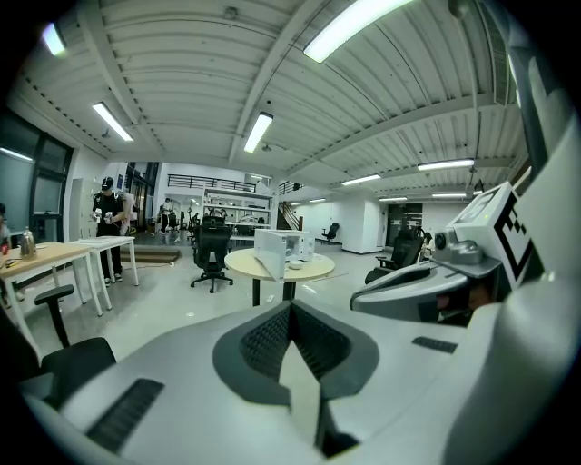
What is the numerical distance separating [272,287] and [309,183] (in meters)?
4.182

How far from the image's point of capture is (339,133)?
226.9 cm

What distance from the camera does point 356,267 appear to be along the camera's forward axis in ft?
12.152

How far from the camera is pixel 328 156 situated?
299.6 centimetres

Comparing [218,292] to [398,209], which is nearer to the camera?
[218,292]

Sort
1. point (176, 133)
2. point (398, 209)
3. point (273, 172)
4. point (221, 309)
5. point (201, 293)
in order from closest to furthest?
point (221, 309), point (201, 293), point (176, 133), point (273, 172), point (398, 209)

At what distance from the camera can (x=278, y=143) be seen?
9.344 feet

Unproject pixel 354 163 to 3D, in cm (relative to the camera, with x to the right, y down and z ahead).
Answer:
(185.3, -200.5, 345.6)

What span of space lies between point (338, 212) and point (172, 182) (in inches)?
285.21

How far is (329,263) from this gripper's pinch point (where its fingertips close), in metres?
1.150

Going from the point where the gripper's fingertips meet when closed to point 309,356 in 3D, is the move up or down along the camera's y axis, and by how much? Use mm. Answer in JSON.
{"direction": "down", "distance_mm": 33}

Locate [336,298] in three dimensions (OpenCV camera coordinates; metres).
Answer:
(0.752, 1.050, 2.022)

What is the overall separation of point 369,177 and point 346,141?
1403 millimetres

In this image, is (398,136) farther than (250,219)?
No

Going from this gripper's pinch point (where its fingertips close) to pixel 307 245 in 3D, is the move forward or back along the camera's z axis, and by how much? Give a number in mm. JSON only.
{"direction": "forward", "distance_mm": 1064}

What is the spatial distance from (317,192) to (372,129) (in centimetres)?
399.1

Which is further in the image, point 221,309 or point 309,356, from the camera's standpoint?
point 221,309

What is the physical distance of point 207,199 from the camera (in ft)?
10.357

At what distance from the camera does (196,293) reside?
168.7 cm

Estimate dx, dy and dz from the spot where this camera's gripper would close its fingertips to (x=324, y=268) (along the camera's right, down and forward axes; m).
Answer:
(0.269, 0.226, 0.939)

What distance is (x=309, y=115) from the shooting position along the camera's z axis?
1908 millimetres

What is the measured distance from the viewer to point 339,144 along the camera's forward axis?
2591 millimetres

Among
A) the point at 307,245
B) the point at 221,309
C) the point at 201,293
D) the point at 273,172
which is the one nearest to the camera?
the point at 307,245

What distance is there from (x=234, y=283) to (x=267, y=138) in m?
3.048

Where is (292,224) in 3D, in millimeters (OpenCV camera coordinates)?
(150, -390, 6377)

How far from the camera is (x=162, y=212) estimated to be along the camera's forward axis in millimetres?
4325

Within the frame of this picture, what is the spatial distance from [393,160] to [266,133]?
10.568ft
